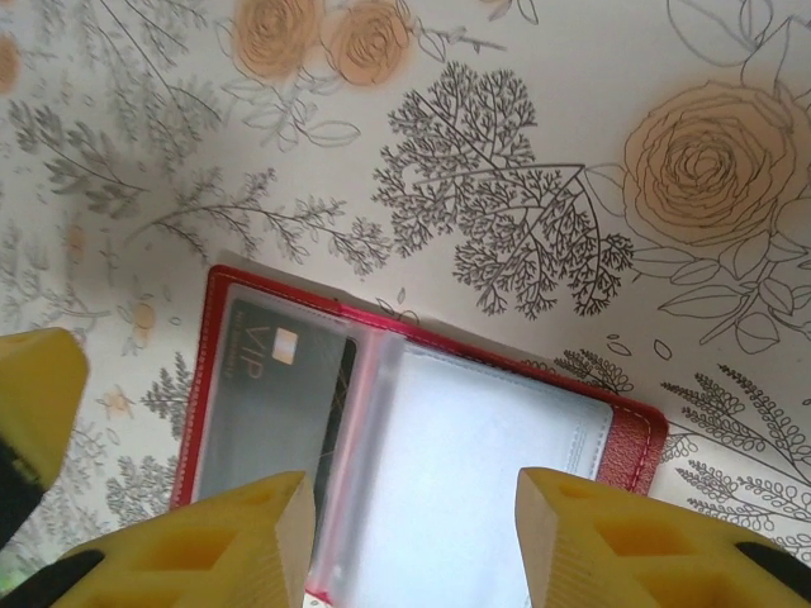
Should someone behind the camera, looking the same way, grab the grey vip card at (x=276, y=373) with their right or left hand if they want to reach across their body?
Right
For the quickest grab of the grey vip card at (x=276, y=373), should the gripper parked at the right or left edge of the picture be used?
Left
